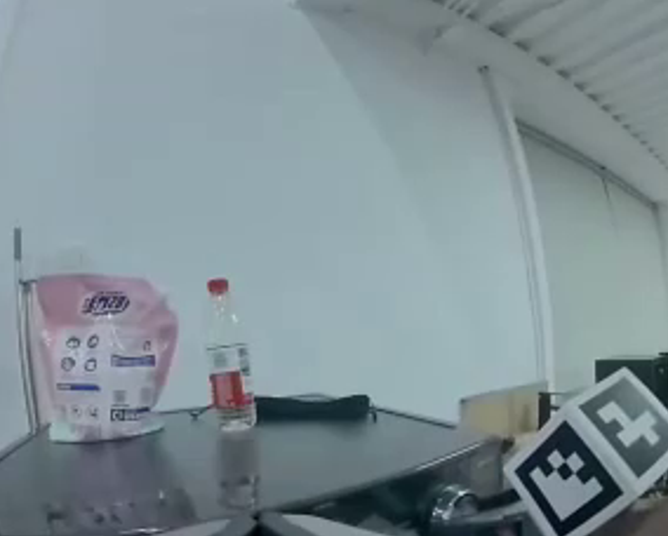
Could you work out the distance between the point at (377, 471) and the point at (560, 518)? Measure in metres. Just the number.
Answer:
0.162
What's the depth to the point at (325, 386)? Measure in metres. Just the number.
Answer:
1.076
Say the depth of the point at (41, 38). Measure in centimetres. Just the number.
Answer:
87.6
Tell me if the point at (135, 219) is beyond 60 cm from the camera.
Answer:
Yes
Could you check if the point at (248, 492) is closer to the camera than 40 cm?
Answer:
Yes
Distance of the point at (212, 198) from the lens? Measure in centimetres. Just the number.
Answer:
103.1
